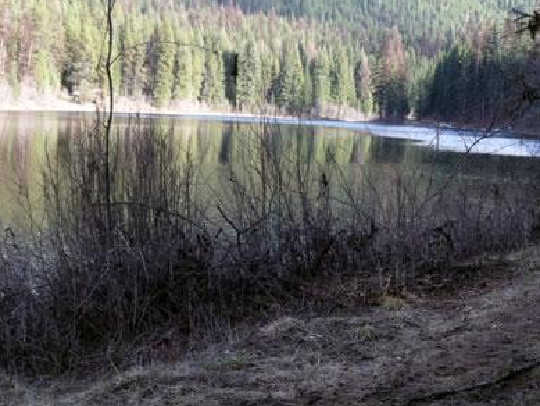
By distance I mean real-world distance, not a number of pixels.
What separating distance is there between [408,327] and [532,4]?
6238 millimetres

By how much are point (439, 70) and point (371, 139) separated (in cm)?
2955

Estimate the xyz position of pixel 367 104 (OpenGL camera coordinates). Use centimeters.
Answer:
(572, 586, -4407)

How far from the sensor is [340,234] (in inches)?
302

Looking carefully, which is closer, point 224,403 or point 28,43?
point 224,403

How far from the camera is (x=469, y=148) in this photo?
871 cm

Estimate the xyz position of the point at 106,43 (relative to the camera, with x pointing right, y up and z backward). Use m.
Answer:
(-1.68, 1.63, -7.31)

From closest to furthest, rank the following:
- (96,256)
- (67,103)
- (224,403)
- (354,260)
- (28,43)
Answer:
(224,403) → (96,256) → (354,260) → (28,43) → (67,103)

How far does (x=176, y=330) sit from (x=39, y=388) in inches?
55.7

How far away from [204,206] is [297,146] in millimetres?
1436

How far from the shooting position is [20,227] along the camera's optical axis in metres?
7.88

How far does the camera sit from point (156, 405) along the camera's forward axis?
440 centimetres

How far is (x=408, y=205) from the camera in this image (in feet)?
27.2

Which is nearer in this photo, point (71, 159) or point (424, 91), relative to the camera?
point (71, 159)

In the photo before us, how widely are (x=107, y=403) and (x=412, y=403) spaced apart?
1833 mm

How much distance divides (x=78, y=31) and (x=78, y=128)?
173 feet

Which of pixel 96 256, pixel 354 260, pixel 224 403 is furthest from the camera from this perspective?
pixel 354 260

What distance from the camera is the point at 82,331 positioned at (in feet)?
20.2

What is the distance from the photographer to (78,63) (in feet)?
164

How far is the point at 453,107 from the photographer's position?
12.8m

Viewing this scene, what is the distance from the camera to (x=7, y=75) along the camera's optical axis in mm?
38785

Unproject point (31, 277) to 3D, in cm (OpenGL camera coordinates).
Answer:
(-216, -67, -652)
